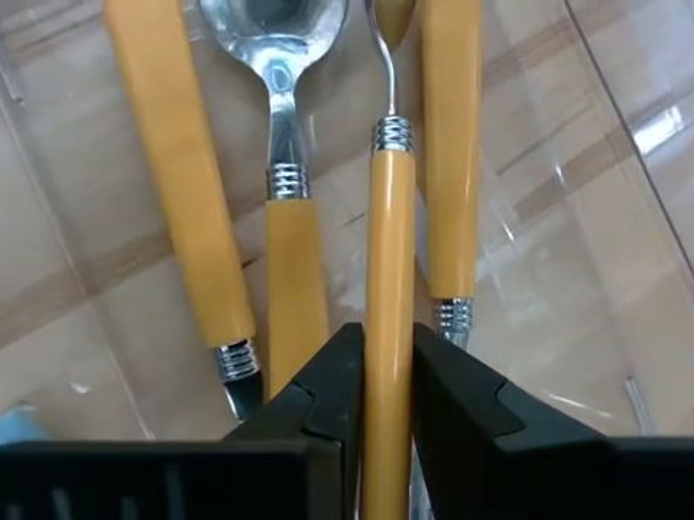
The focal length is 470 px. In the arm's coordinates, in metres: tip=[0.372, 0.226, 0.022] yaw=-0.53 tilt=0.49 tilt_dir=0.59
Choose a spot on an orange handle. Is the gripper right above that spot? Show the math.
Orange handle: pixel (194, 192)
Spot straight below the gripper: (360, 338)
Offset right in the picture: about -0.045 m
Offset up in the picture: about 0.037 m
Picture right, in the arm's axes = (cos(yaw), sin(yaw)) = (cos(-0.53), sin(-0.53)) = (0.863, -0.506)
Picture up, in the arm's axes = (-sin(yaw), cos(yaw)) = (0.506, 0.863)
Move = offset right * picture right + offset up * picture up = -0.045 * (0.863, -0.506) + 0.037 * (0.506, 0.863) = (-0.020, 0.055) m
Target = tip + move = (0.372, 0.226) + (-0.020, 0.055) = (0.352, 0.281) m
Length of the move = sqrt((-0.020)^2 + 0.055^2) = 0.059 m
Lined up (within 0.02 m)? 0.059 >= 0.02, so no
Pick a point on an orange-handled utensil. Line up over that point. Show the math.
Orange-handled utensil: pixel (451, 52)
Spot straight below the gripper: (360, 338)
Offset right in the picture: about 0.021 m
Offset up in the picture: about 0.077 m
Picture right, in the arm's axes = (cos(yaw), sin(yaw)) = (cos(-0.53), sin(-0.53)) = (0.863, -0.506)
Picture up, in the arm's axes = (-sin(yaw), cos(yaw)) = (0.506, 0.863)
Move = offset right * picture right + offset up * picture up = 0.021 * (0.863, -0.506) + 0.077 * (0.506, 0.863) = (0.057, 0.056) m
Target = tip + move = (0.372, 0.226) + (0.057, 0.056) = (0.429, 0.282) m
Length of the move = sqrt(0.057^2 + 0.056^2) = 0.080 m
Lined up before the move (within 0.02 m)? 0.080 >= 0.02, so no
